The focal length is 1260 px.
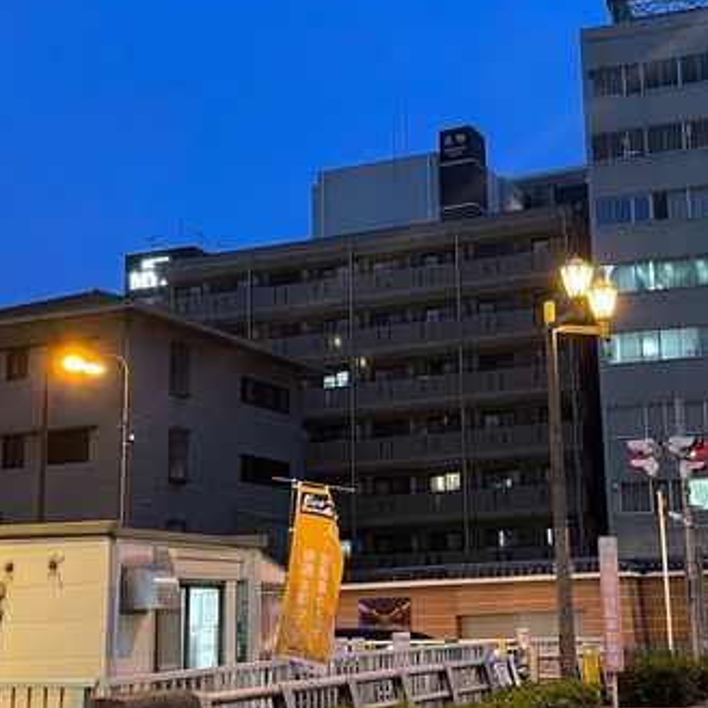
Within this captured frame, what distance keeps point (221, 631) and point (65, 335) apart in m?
33.6

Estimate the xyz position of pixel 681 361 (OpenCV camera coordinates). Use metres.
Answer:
(13.57, 0.33, 51.47)

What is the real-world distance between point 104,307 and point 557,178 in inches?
1443

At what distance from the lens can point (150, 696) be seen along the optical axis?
9233 mm

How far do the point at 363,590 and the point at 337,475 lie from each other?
24.1 metres

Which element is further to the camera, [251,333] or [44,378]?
[251,333]

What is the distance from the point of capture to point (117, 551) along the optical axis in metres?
11.9

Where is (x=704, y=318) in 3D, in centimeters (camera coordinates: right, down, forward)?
(1462, -147, 5157)

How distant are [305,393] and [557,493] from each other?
43033 mm

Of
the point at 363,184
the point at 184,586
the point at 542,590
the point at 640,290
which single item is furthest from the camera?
the point at 363,184

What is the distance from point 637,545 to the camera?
48.0m

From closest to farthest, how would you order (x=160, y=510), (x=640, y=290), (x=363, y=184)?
(x=160, y=510) → (x=640, y=290) → (x=363, y=184)

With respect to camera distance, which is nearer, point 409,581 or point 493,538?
point 409,581

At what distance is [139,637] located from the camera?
479 inches

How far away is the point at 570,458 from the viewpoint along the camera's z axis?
52.8 m

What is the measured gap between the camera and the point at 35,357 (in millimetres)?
46911

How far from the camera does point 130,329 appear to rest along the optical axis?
45.2 metres

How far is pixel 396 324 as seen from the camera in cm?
5787

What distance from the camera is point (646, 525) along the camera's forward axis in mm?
49883

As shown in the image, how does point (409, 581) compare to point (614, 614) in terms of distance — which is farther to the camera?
point (409, 581)

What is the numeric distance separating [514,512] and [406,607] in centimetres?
2000

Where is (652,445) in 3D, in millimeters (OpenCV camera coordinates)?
(5577, 1719, 23230)

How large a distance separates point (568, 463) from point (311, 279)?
15907 mm
